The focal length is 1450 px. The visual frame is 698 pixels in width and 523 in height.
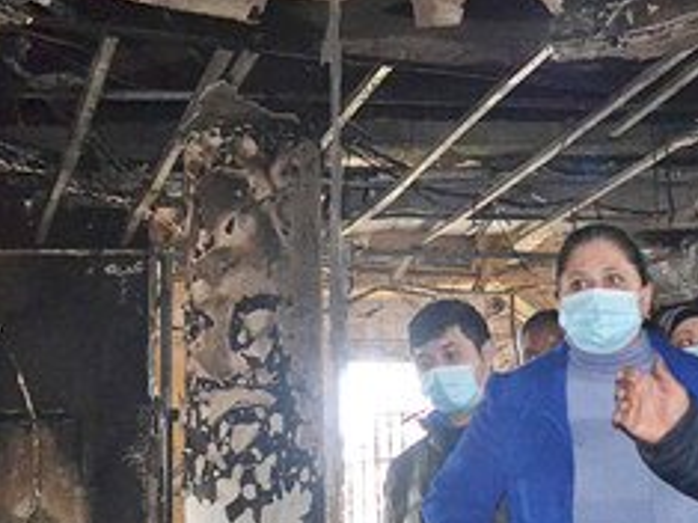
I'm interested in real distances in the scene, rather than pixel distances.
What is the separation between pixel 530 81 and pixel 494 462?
6.04 m

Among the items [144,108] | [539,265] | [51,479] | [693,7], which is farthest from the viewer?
[539,265]

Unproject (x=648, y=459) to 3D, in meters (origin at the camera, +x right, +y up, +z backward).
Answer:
(0.64, -0.42, -3.03)

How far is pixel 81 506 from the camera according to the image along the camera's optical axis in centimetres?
1232

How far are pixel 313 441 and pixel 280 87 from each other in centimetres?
214

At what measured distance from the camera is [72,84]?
30.0 feet

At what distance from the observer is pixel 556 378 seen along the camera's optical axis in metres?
3.74

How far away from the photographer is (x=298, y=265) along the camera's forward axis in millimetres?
8764

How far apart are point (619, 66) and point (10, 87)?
12.7 ft

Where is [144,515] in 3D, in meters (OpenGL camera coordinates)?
(-1.71, -2.14, -12.36)

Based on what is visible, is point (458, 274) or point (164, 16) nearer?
point (164, 16)

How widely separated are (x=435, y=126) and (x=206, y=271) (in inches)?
111

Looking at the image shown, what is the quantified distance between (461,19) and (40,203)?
9976 millimetres

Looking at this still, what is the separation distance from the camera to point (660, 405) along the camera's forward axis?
294 cm

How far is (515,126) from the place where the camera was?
11202 mm

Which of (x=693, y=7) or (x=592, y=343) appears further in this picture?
(x=592, y=343)

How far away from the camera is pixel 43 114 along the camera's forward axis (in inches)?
422

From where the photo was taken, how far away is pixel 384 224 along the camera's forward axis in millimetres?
14200

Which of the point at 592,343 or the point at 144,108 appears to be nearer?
the point at 592,343

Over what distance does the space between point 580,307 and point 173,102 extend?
7195 mm

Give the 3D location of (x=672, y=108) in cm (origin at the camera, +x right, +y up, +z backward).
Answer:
(240, 113, -1056)

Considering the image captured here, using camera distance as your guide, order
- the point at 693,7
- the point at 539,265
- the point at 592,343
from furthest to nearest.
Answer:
the point at 539,265 > the point at 592,343 > the point at 693,7

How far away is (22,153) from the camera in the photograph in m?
10.8
